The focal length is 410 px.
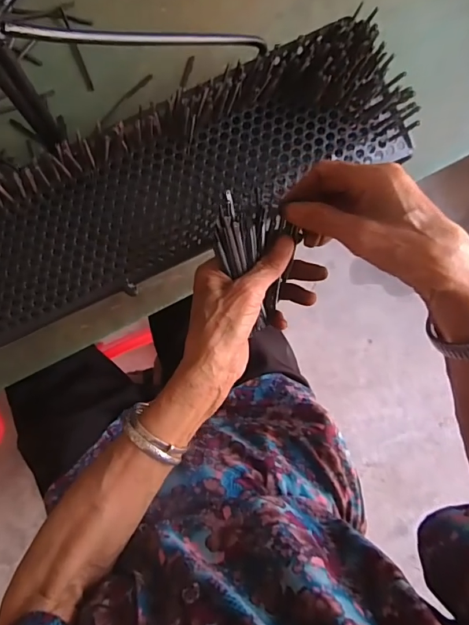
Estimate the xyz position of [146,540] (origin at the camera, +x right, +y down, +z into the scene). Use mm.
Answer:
(-81, 187, 339)

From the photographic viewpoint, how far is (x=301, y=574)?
0.283 m

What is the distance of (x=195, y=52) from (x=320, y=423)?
17.38 inches

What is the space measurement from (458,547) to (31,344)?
1.348 feet

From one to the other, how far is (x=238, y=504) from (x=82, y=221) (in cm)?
28.5

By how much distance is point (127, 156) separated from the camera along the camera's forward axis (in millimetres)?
361

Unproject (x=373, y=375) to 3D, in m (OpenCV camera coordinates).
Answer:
(0.352, 0.164, 1.250)

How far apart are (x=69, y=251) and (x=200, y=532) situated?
26.6cm

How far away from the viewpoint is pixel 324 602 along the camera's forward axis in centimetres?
26.3

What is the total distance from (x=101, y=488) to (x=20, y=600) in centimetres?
10.1

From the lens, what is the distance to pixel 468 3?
514 millimetres

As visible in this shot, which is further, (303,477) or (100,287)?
(303,477)

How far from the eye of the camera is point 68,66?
415mm

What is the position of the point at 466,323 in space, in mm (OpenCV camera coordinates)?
(153, 4, 326)

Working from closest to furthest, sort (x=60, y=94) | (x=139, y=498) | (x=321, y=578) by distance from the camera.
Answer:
(x=321, y=578) → (x=139, y=498) → (x=60, y=94)

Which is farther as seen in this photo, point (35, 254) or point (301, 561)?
point (35, 254)

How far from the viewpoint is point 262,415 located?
0.503m

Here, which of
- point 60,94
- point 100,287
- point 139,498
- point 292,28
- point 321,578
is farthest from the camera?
point 292,28

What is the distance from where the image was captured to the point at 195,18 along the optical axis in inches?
17.55

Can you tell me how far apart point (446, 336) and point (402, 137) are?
0.634ft

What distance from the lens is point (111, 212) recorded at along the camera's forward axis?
0.359 metres

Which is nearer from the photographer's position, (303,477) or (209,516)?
(209,516)

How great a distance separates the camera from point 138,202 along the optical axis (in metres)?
0.362
